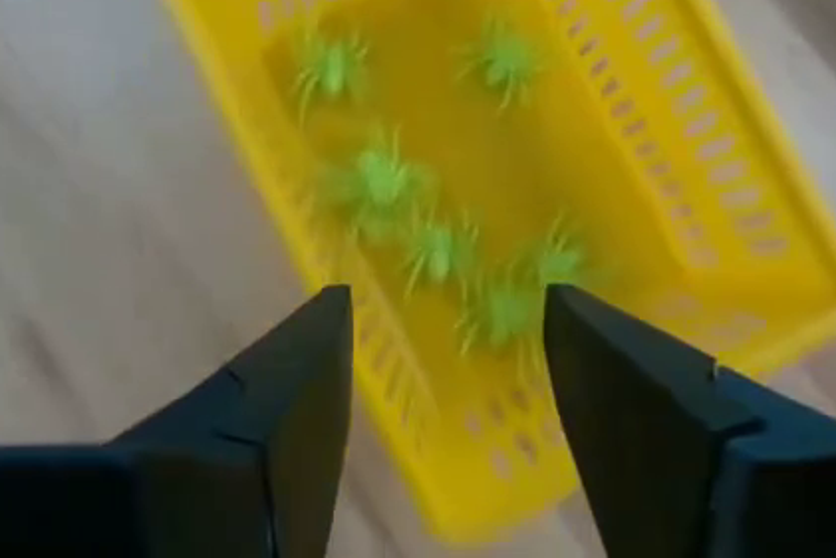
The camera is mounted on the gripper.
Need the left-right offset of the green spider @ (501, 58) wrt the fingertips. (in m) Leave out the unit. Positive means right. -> 0.022
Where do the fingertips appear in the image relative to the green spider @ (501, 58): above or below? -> below
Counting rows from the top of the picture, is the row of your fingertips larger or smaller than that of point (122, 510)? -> smaller
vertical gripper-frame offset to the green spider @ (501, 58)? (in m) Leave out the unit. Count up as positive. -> 0.026
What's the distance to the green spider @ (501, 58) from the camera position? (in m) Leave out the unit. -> 0.202
